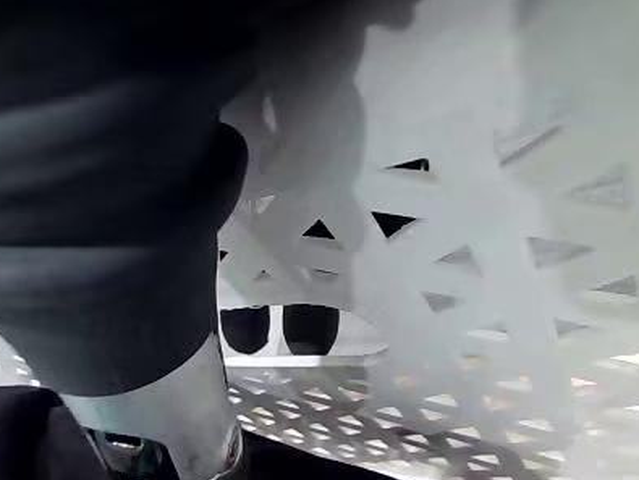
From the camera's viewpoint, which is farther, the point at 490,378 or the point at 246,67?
the point at 490,378

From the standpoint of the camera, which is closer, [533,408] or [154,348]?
[154,348]

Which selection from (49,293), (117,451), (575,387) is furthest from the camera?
(575,387)

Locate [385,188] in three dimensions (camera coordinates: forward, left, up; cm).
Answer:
(8.3, -1.1, 0.8)

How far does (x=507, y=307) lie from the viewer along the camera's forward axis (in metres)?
0.09

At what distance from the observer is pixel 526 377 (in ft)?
0.35

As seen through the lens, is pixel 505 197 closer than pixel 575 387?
Yes

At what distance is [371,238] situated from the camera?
9.0 centimetres

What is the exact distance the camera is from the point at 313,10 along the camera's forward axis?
6.9 centimetres

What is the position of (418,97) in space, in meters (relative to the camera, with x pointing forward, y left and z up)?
(0.073, -0.014, 0.020)

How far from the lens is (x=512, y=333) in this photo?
0.10 metres

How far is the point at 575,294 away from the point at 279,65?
0.06m

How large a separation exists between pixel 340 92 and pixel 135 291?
0.136 feet

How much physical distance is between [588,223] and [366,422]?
9.7cm

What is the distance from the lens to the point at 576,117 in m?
0.07

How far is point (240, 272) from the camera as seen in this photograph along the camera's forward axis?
11.2cm

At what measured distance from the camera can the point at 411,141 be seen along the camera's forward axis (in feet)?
0.25

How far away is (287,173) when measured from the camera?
0.08 m

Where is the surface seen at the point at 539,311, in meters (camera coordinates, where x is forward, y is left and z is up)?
(0.091, -0.039, -0.013)

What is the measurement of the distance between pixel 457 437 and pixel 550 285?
6.8cm

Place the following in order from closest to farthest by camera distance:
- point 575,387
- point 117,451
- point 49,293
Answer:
1. point 49,293
2. point 117,451
3. point 575,387

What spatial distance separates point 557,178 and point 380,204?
2.6 centimetres

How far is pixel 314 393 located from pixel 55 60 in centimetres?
12.2
